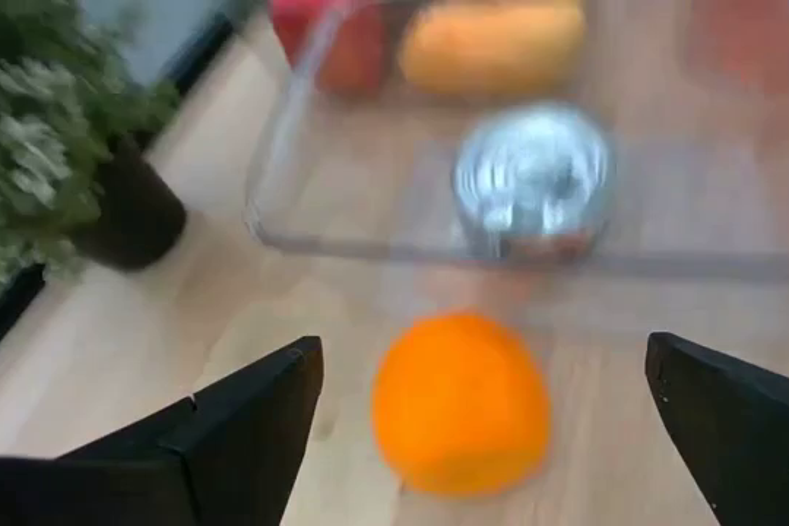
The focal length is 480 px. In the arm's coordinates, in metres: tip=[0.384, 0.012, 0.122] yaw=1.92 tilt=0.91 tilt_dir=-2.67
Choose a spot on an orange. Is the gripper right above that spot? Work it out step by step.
Orange: at (459, 402)
Where the gripper would land: (502, 427)
Gap right in the picture ≈ -0.015 m
Gap up in the picture ≈ 0.009 m
Picture right, in the arm's axes = (cos(yaw), sin(yaw)) = (cos(1.92), sin(1.92)) = (-0.342, 0.940)
Picture up, in the arm's axes = (-sin(yaw), cos(yaw)) = (-0.940, -0.342)
Move = gap right × picture right + gap up × picture up = -0.015 × (-0.342, 0.940) + 0.009 × (-0.940, -0.342) = (-0.003, -0.017) m
New position = tip + move = (0.384, 0.012) + (-0.003, -0.017) = (0.381, -0.005) m
Distance to move = √((-0.003)² + (-0.017)²) = 0.017 m
Lined up (within 0.02 m)? 0.017 < 0.02, so yes
